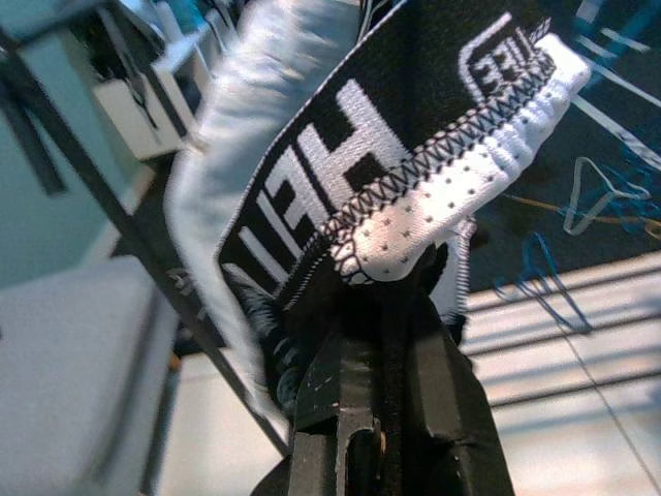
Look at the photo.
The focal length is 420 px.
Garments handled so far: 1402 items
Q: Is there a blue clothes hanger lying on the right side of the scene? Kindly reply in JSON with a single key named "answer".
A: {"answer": "yes"}
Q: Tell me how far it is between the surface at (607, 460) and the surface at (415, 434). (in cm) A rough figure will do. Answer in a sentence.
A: The straight-line distance between the surface at (607, 460) and the surface at (415, 434) is 79 centimeters.
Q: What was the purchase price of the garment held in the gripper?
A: The purchase price of the garment cannot be determined from the photo.
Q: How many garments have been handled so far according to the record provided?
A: According to the record, 1402 items have been handled so far.
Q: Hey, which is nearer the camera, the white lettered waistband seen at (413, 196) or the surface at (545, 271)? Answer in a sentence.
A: Of the white lettered waistband seen at (413, 196) and the surface at (545, 271), the camera is closer to the white lettered waistband seen at (413, 196).
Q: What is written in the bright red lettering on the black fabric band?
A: The lettering on the black fabric band is white rather than red, and only part of it is legible, including the letters "HE".
